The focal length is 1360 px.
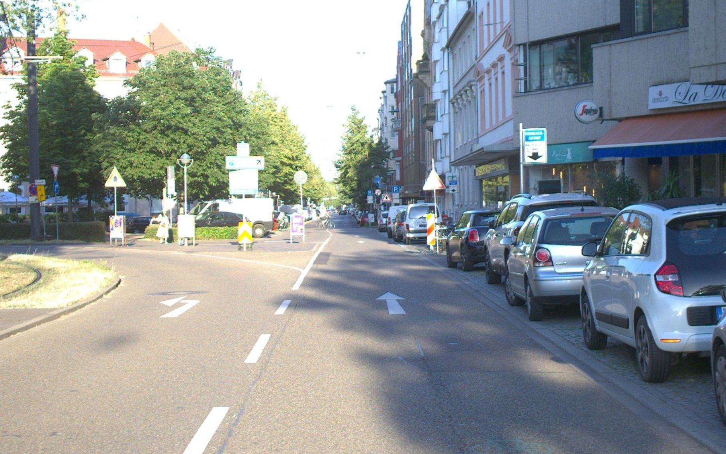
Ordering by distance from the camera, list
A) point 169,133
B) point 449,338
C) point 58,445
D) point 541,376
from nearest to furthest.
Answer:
point 58,445 < point 541,376 < point 449,338 < point 169,133

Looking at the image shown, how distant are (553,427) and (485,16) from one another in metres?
63.0

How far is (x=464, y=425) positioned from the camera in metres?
9.92

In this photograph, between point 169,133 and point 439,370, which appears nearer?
point 439,370

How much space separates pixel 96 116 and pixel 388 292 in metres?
55.3

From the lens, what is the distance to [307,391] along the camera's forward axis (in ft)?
38.5

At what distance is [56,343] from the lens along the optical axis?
647 inches

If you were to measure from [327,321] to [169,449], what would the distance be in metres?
10.0

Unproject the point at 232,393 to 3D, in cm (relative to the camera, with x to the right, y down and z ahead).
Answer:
(-111, 142, 1170)

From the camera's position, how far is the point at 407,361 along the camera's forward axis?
46.3 ft

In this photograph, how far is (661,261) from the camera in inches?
469

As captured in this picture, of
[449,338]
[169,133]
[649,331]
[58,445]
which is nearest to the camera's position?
[58,445]

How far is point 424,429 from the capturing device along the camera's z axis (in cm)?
977

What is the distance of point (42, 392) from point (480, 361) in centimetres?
453

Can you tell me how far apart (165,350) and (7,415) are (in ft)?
16.1

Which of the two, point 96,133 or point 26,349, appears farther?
point 96,133

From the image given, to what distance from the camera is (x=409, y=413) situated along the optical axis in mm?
10481

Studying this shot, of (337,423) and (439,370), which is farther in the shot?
(439,370)

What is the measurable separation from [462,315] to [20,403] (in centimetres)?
966

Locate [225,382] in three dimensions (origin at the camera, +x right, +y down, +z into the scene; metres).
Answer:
(-1.23, 1.39, 12.24)

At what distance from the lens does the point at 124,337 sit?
17055mm

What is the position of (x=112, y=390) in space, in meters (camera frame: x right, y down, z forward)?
(-2.17, 1.40, 11.83)

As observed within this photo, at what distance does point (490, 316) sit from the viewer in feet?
64.7
